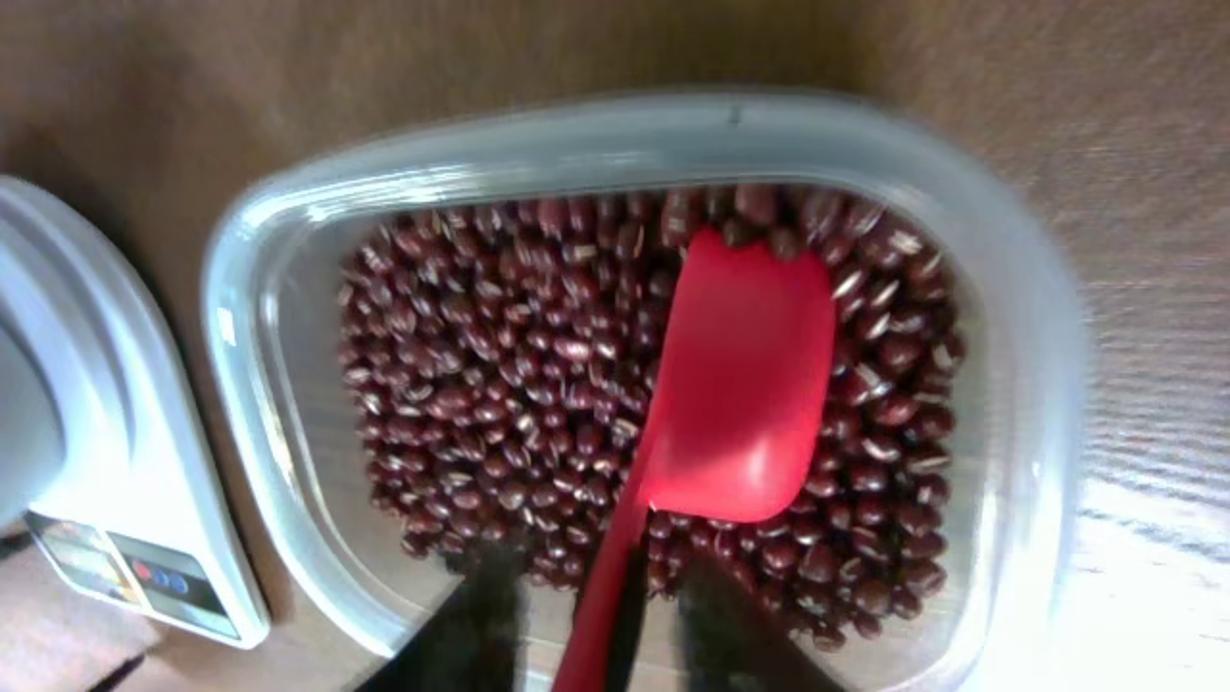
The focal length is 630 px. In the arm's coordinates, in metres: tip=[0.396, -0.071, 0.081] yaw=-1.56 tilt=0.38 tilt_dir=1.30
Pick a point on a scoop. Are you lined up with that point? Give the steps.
Scoop: at (733, 425)
Where the gripper would land: (653, 499)
Gap right in the image ≈ 0.012 m
Gap up in the image ≈ 0.015 m
Image right, in the arm's axes = (cos(yaw), sin(yaw)) = (cos(-1.56), sin(-1.56)) = (0.011, -1.000)
Image up, in the arm's axes = (-sin(yaw), cos(yaw)) = (1.000, 0.011)
Move = gap right * image right + gap up * image up = 0.012 * (0.011, -1.000) + 0.015 * (1.000, 0.011) = (0.015, -0.012) m
Target = tip + move = (0.396, -0.071) + (0.015, -0.012) = (0.411, -0.083) m
Distance to move = sqrt(0.015^2 + (-0.012)^2) = 0.019 m
Lined up (within 0.02 m)? 0.019 < 0.02, so yes
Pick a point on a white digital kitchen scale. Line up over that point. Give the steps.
White digital kitchen scale: at (108, 479)
Where the gripper would land: (653, 499)
Gap right in the image ≈ -0.245 m
Gap up in the image ≈ -0.071 m (measured in the arm's xy plane; from this camera angle, the point appears above the landing spot)
Image right, in the arm's axes = (cos(yaw), sin(yaw)) = (cos(-1.56), sin(-1.56)) = (0.011, -1.000)
Image up, in the arm's axes = (-sin(yaw), cos(yaw)) = (1.000, 0.011)
Move = gap right * image right + gap up * image up = -0.245 * (0.011, -1.000) + (-0.071) * (1.000, 0.011) = (-0.074, 0.244) m
Target = tip + move = (0.396, -0.071) + (-0.074, 0.244) = (0.322, 0.173) m
Distance to move = sqrt((-0.074)^2 + 0.244^2) = 0.255 m
Already lined up (within 0.02 m)? 0.255 >= 0.02, so no
